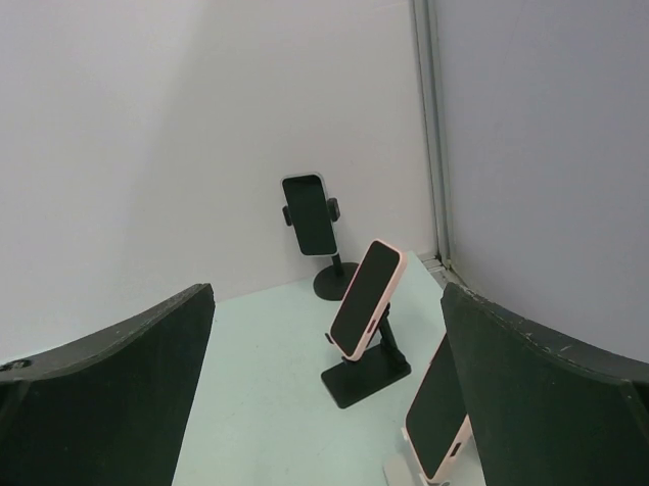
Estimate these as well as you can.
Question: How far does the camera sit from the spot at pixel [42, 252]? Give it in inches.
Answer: 28.2 in

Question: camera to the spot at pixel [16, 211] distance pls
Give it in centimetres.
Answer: 68.2 cm

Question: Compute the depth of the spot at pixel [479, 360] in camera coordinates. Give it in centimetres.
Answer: 11.2 cm

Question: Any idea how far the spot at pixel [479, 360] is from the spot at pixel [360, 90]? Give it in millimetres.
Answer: 631 mm

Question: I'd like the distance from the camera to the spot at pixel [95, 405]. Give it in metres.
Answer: 0.077 m

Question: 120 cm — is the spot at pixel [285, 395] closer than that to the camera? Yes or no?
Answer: yes

